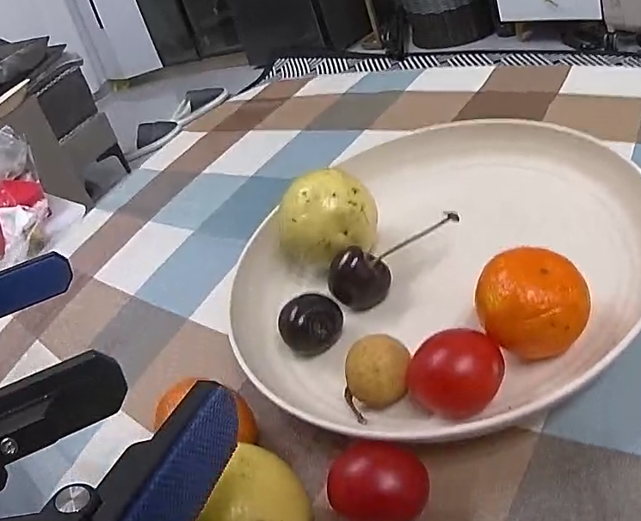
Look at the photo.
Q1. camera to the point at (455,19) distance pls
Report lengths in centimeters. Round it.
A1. ~195 cm

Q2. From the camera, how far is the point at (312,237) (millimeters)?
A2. ~267 mm

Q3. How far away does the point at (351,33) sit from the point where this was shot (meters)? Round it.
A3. ~2.35 m

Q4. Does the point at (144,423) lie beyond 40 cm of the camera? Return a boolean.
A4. false

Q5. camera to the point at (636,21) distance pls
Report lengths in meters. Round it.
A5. ~1.46 m

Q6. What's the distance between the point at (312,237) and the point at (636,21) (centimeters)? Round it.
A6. ~180 cm

